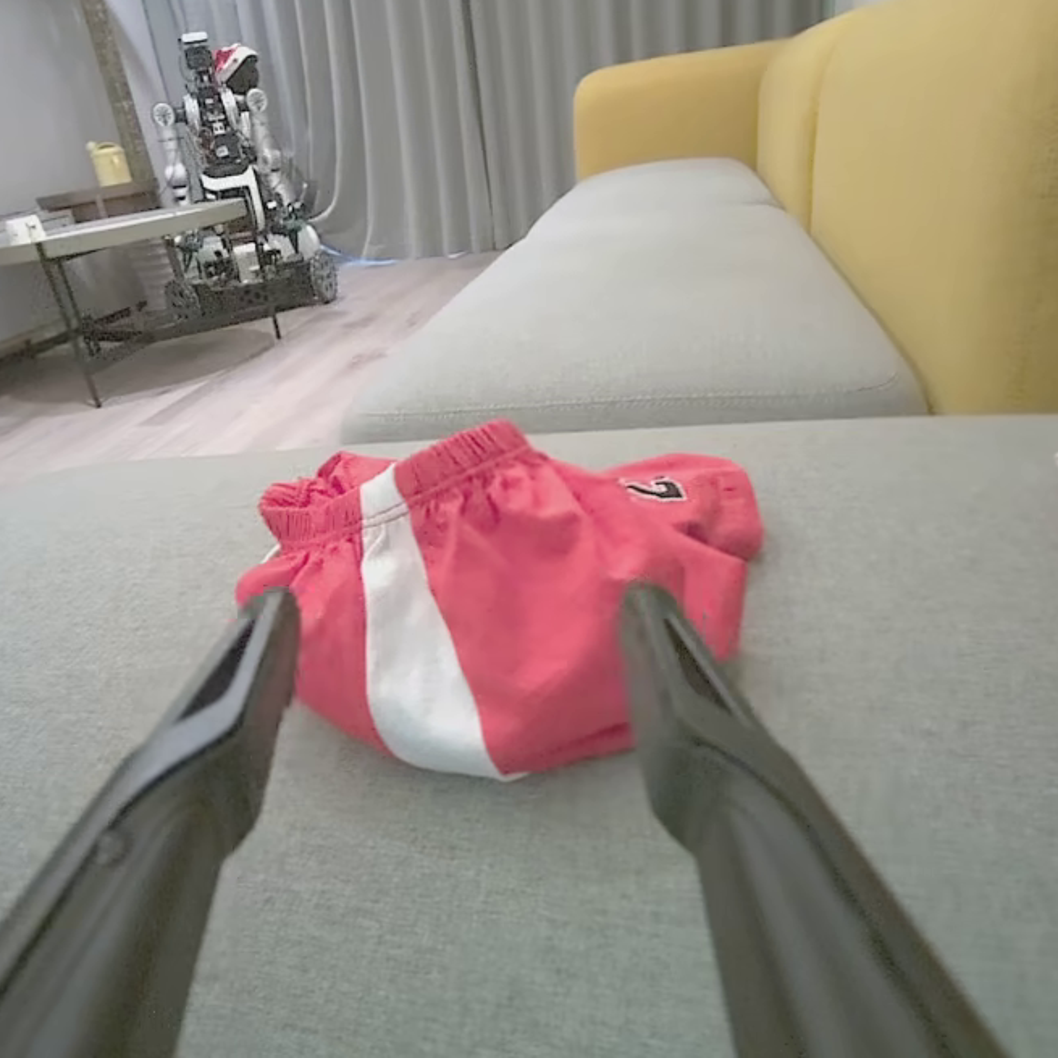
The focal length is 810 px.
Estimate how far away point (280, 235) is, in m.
3.179
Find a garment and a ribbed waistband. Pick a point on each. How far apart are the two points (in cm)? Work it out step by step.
Garment: pixel (462, 554), depth ≈ 27.6 cm
Ribbed waistband: pixel (462, 454), depth ≈ 29.1 cm
Difference in the image plane ≈ 3.5 cm
Depth difference = 29.1 - 27.6 = 1.5 cm
Total distance = √(difference in the image plane² + depth difference²) = √(3.5² + 1.5²) = 3.8 cm
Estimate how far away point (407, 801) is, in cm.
27.7
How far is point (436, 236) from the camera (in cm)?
404.0
